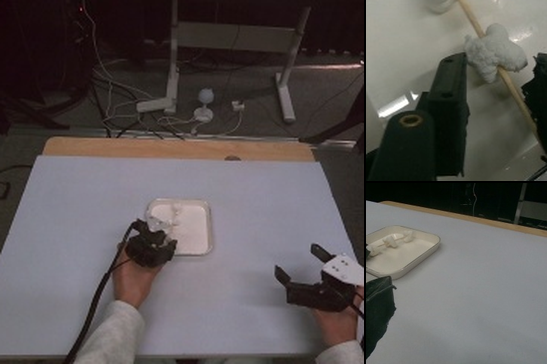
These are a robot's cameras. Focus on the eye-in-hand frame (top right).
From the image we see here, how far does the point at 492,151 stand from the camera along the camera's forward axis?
107 mm

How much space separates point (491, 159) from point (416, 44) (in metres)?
0.059

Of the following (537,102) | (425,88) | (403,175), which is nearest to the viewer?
(403,175)

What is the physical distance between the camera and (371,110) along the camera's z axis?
109 millimetres

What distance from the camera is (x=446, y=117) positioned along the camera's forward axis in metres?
0.070

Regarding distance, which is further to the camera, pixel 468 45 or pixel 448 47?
pixel 448 47

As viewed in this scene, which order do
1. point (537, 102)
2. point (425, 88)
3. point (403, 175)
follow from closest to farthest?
point (403, 175) → point (537, 102) → point (425, 88)

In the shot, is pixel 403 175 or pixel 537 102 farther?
pixel 537 102

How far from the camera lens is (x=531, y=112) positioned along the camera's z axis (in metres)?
0.090

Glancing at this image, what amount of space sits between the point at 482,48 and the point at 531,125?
30 mm

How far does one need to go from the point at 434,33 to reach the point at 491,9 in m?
0.031

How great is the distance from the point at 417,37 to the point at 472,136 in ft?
0.167

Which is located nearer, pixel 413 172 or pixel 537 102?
pixel 413 172

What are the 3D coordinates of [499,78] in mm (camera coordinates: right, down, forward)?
(18, -5, 117)

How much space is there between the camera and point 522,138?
0.356 feet

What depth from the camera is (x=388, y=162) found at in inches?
2.11

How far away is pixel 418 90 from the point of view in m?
0.115

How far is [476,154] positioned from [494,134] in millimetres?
10

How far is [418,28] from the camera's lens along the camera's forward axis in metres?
0.127

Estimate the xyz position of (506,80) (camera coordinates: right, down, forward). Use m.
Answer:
(0.018, -0.003, 0.097)

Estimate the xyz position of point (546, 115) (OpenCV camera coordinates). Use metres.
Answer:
(0.026, 0.007, 0.079)

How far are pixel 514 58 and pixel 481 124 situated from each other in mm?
31

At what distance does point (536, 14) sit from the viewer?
0.433ft
